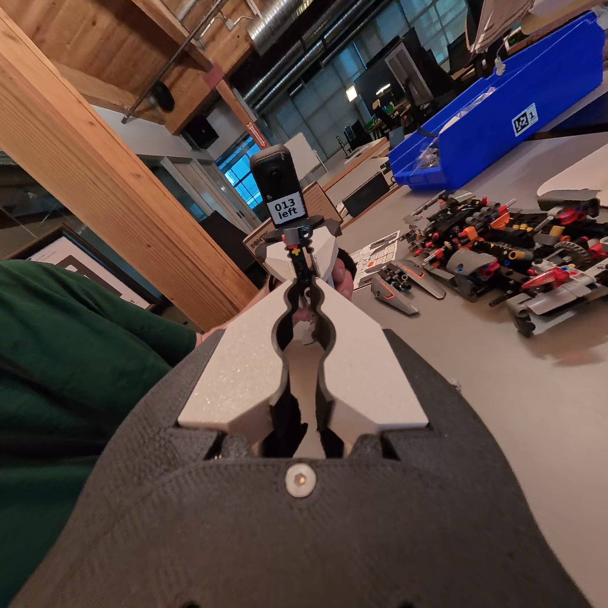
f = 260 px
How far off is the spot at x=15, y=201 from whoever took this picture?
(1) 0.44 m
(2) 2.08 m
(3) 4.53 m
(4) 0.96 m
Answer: 2
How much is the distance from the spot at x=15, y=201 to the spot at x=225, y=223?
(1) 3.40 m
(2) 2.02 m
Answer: 2
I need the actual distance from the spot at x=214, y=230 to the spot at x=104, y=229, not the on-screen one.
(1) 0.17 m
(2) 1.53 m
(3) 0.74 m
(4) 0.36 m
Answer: 3
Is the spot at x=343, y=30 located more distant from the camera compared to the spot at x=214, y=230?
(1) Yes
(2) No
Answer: 1
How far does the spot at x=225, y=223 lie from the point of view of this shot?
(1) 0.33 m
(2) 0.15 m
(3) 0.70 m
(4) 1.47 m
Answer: 4
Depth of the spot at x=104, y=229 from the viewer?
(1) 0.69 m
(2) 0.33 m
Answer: 1
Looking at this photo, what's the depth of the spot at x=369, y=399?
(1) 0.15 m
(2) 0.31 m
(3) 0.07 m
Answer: 3
